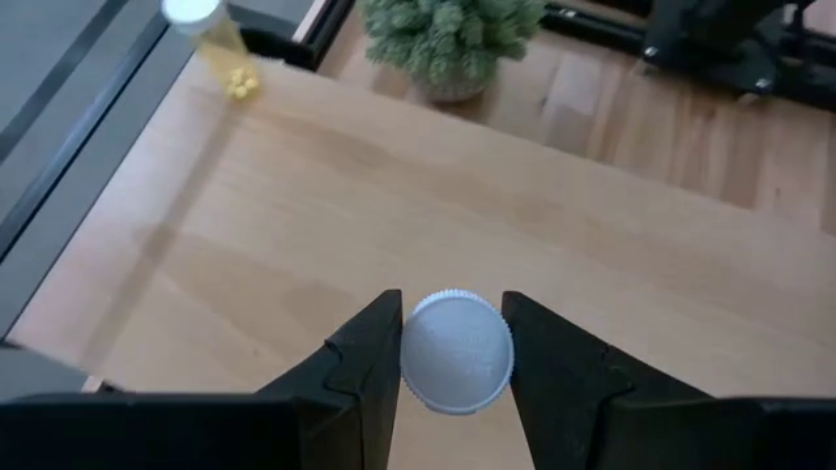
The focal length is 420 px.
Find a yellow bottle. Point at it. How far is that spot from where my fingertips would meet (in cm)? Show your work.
Where the fingertips would meet: at (459, 312), depth ≈ 11.0 cm
Yellow bottle: at (213, 38), depth ≈ 20.7 cm
Forward = object depth - fingertip depth = 20.7 - 11.0 = 9.7 cm
Right of the fingertips ≈ -11.2 cm
Down from the fingertips ≈ -11.8 cm
Total distance = √(forward² + right² + down²) = √(9.7² + (-11.2)² + (-11.8)²) = 18.9 cm
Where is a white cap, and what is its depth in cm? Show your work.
Location: (457, 344)
Edges: (456, 290), (456, 414)
Apparent size = 414 - 290 = 124 px
True size ≈ 2.6 cm
Depth = focal length · true size / apparent size = 420 · 2.6 / 124 = 8.8 cm
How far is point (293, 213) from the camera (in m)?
0.224
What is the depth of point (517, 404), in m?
0.093
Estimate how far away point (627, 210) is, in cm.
22.4
